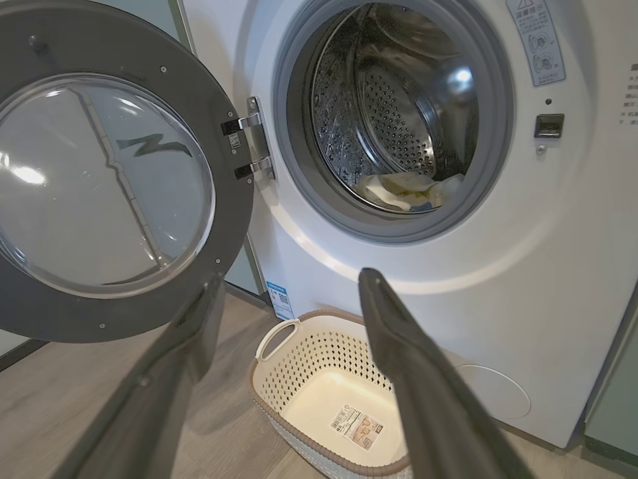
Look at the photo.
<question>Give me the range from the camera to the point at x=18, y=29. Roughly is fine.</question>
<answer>Approximately 31 cm</answer>
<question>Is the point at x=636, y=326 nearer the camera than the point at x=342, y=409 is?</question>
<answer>Yes</answer>
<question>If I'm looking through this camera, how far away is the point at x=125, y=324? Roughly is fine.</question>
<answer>Approximately 48 cm</answer>
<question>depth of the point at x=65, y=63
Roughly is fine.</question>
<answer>Approximately 35 cm</answer>
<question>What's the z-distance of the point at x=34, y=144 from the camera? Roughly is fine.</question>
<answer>Approximately 36 cm</answer>
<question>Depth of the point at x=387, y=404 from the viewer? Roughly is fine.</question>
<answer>Approximately 60 cm</answer>
